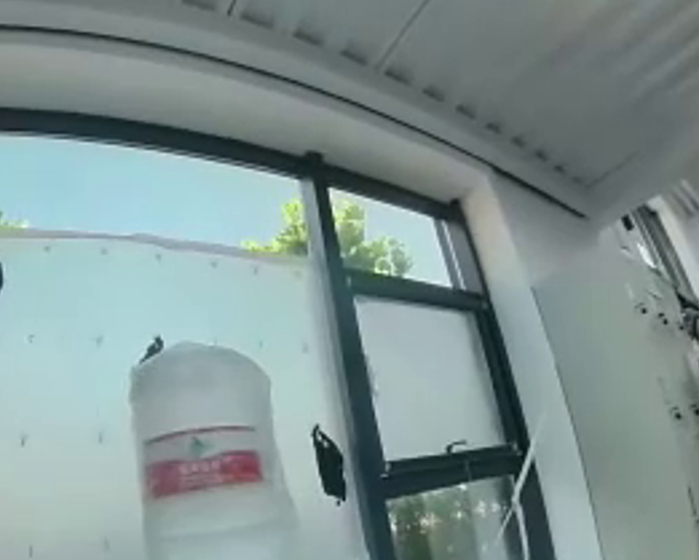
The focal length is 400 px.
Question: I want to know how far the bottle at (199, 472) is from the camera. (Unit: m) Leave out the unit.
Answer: 0.57

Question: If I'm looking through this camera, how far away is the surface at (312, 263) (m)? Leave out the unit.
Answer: 1.77

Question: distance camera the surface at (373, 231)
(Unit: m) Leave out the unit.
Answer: 2.11

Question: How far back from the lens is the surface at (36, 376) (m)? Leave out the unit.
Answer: 1.05

